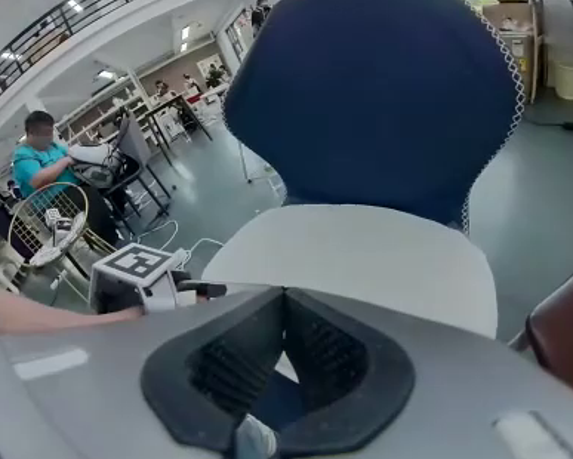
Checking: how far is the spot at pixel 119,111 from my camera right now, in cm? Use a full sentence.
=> Seen from the camera, the spot at pixel 119,111 lies at a depth of 332.7 cm.
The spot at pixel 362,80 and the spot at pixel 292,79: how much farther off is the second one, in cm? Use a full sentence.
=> Relative to the spot at pixel 362,80, the spot at pixel 292,79 is further back by 4.9 cm.
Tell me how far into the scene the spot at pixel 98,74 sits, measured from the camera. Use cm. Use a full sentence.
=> The distance between the lens and the spot at pixel 98,74 is 324.3 cm.
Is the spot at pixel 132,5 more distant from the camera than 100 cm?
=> yes
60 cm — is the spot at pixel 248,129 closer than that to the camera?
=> yes
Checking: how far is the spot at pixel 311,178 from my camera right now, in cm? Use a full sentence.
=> Seen from the camera, the spot at pixel 311,178 lies at a depth of 40.5 cm.
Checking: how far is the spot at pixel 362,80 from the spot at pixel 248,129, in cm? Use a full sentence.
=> The direct distance between the spot at pixel 362,80 and the spot at pixel 248,129 works out to 22.0 cm.
